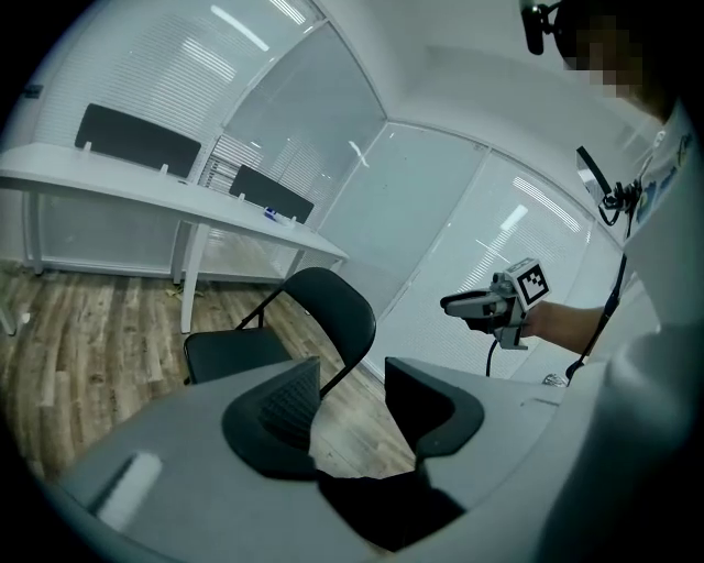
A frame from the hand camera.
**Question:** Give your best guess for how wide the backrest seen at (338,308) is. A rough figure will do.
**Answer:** Approx. 176 millimeters.

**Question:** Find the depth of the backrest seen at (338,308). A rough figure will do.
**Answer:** Approx. 588 millimeters.

